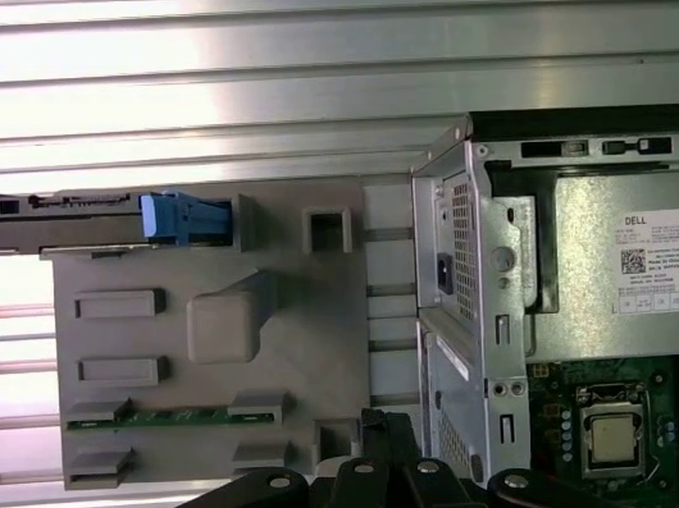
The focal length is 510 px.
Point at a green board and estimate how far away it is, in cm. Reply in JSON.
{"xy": [651, 492], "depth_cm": 35.1}
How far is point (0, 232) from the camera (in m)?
0.205
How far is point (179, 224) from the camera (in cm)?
22.3
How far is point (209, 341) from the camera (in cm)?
21.6
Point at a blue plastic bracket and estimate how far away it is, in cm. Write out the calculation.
Position in the image: (181, 216)
Edge pixels: (186, 195), (186, 245)
Apparent span = 245 - 195 = 50 px
True span ≈ 2.3 cm
Distance = focal length * true span / apparent span = 510 * 2.3 / 50 = 23.5 cm
